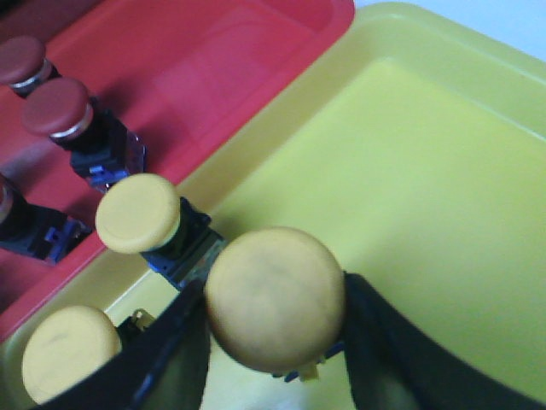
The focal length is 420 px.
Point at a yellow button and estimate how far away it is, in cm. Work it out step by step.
Pixel: (137, 218)
Opposite edges: (96, 213), (179, 213)
Span in pixels = 179 − 96 = 83 px
True span ≈ 3.7 cm
Distance from the camera = focal length × true span ÷ span in pixels = 420 × 3.7 ÷ 83 = 18.7 cm
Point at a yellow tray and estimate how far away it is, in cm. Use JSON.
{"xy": [403, 151], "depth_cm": 25.5}
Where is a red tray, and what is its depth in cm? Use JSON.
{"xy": [184, 68], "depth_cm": 32.4}
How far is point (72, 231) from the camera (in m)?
0.254
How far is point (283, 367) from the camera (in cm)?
9.2
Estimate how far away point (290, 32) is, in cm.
31.9
